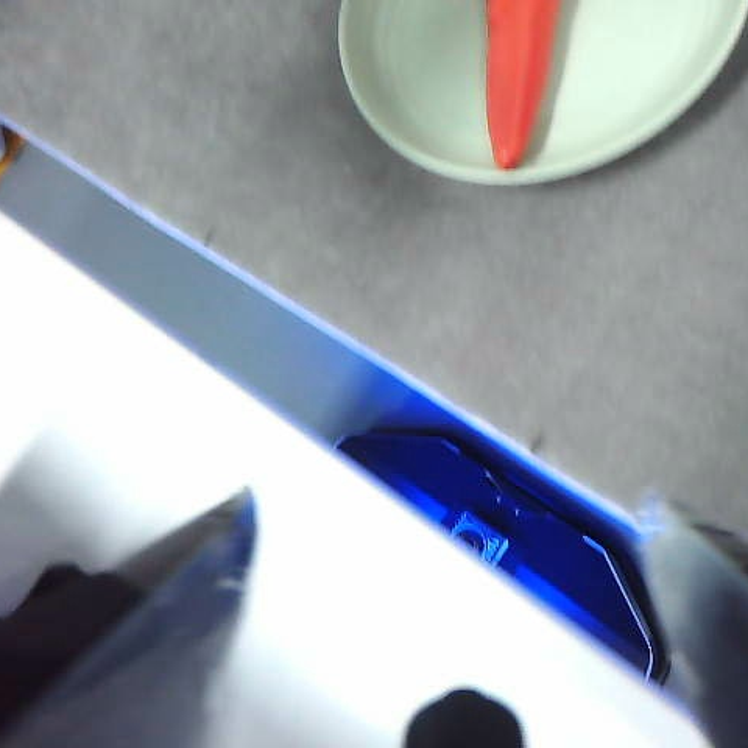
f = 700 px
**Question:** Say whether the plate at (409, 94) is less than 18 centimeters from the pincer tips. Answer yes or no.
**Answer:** no

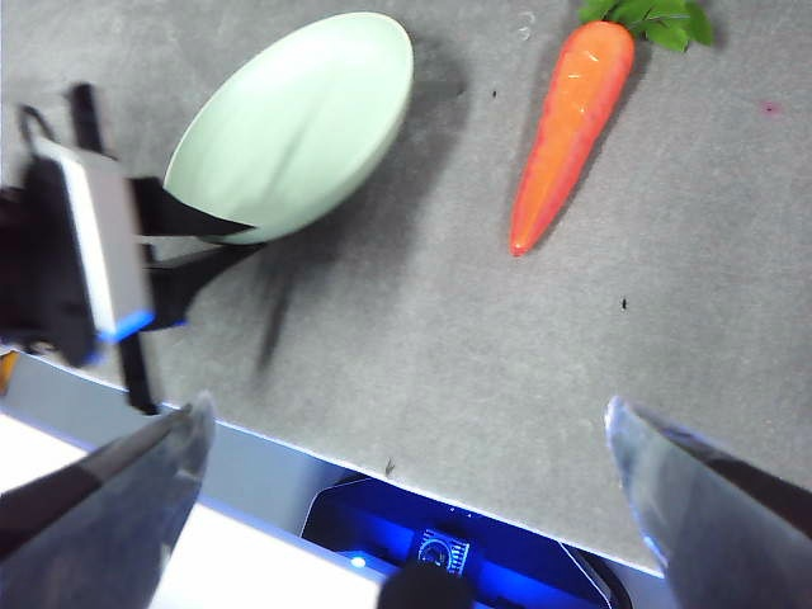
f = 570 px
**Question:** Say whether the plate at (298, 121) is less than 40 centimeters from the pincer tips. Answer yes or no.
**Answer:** yes

